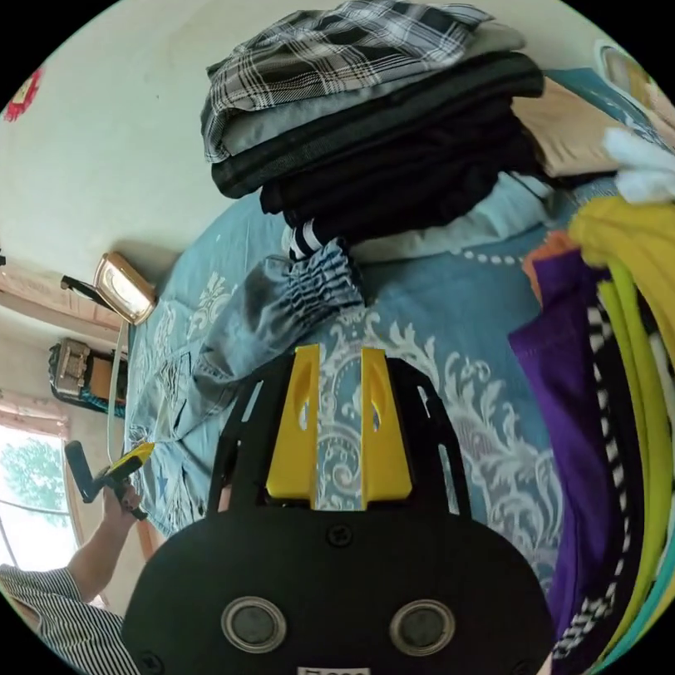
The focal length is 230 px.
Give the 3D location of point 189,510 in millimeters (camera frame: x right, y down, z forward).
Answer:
(-375, 419, 409)

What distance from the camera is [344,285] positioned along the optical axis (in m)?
0.281

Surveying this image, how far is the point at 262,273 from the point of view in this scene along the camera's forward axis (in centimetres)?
32.5

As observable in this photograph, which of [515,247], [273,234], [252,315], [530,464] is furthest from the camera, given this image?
[273,234]

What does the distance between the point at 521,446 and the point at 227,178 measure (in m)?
0.408

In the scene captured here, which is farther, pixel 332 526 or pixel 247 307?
pixel 247 307

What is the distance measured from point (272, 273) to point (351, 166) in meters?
0.174

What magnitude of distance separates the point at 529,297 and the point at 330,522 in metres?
0.277

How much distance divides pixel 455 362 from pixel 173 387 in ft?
2.395

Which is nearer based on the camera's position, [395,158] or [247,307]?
[395,158]

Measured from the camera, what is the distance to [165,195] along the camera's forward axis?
0.619 metres

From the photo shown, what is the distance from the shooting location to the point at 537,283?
0.159 m

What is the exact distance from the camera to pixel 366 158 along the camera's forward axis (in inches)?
8.47

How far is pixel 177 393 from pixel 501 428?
74.0 centimetres

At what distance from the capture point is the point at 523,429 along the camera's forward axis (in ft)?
0.563

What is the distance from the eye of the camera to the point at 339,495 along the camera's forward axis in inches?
9.92

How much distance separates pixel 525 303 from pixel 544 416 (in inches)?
4.87

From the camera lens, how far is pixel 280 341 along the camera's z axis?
1.015 feet

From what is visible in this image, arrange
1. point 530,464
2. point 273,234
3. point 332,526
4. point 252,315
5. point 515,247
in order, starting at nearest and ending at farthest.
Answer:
point 332,526, point 530,464, point 515,247, point 252,315, point 273,234

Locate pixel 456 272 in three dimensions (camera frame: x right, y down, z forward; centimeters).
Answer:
(14.3, -8.1, 25.6)

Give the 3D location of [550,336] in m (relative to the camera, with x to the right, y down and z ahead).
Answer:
(0.172, -0.005, 0.141)

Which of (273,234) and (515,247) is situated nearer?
(515,247)

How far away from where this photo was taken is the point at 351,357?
30.0 centimetres
